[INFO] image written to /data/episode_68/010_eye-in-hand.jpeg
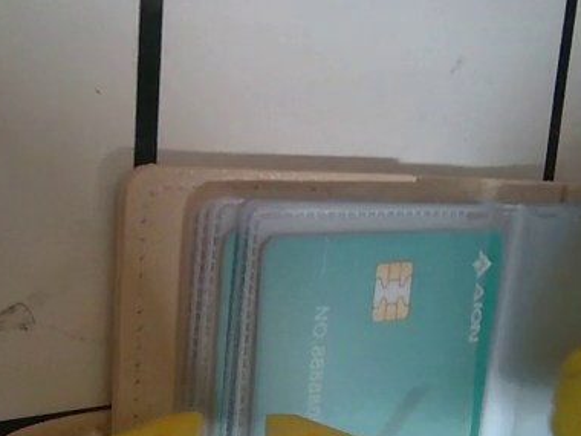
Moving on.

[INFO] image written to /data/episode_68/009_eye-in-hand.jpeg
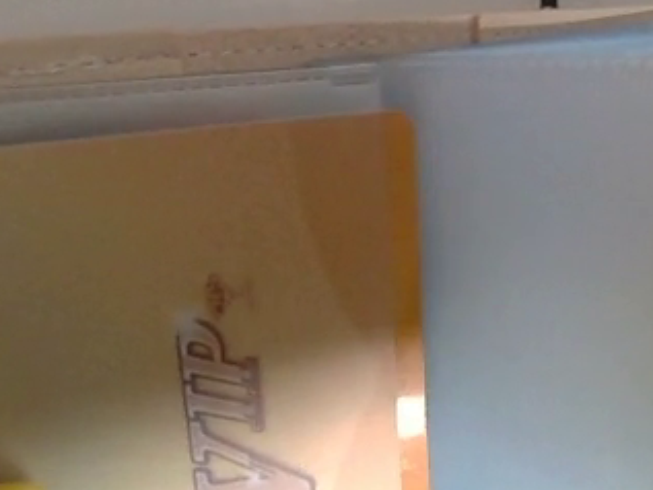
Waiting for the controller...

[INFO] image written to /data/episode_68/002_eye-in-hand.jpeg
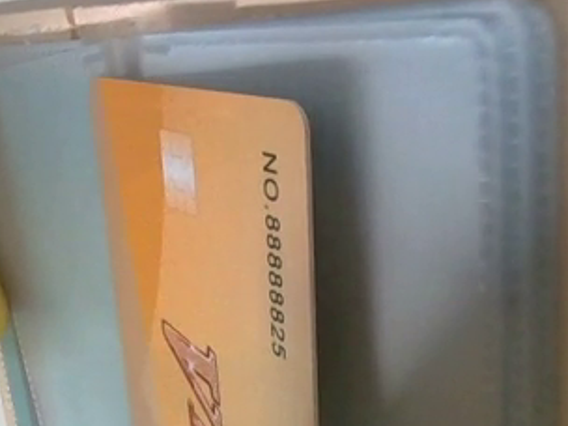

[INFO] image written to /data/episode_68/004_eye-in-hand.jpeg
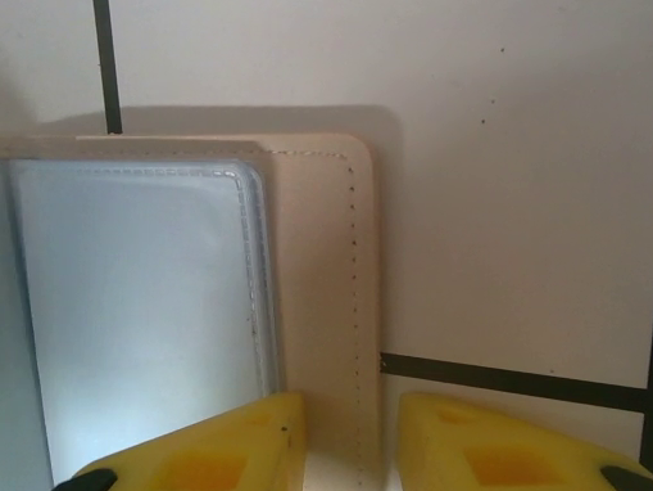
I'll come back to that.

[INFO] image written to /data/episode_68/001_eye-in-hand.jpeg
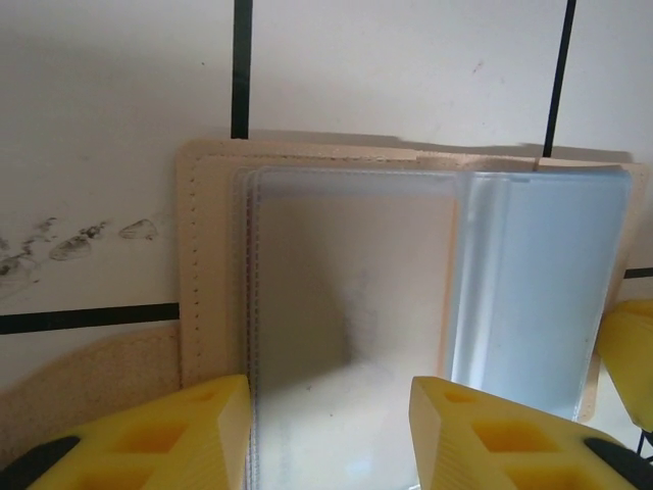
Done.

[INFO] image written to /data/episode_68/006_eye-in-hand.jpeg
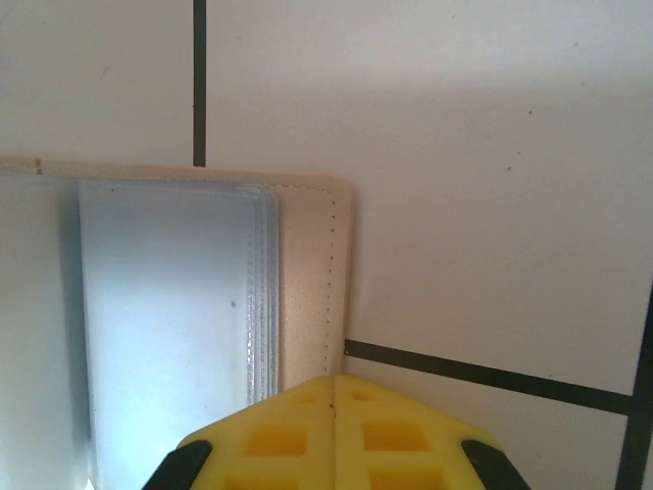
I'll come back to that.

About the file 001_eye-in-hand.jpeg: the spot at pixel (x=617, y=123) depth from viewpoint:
14 cm.
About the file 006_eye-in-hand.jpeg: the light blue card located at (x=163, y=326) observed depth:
11 cm.
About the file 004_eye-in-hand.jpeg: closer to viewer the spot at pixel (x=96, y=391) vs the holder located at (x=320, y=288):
The holder located at (x=320, y=288).
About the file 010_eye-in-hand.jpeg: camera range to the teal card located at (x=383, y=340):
12 cm.
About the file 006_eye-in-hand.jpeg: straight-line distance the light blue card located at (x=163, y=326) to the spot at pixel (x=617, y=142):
11 cm.
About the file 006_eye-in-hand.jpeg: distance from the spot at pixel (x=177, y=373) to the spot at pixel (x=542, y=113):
10 cm.
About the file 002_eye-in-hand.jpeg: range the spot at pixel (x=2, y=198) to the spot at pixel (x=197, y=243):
7 cm.
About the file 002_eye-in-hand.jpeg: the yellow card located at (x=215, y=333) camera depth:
10 cm.
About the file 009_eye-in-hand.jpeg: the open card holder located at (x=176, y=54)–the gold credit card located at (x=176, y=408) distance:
4 cm.
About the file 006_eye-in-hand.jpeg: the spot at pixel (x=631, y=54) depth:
7 cm.
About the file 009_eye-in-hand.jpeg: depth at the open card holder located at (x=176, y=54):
10 cm.
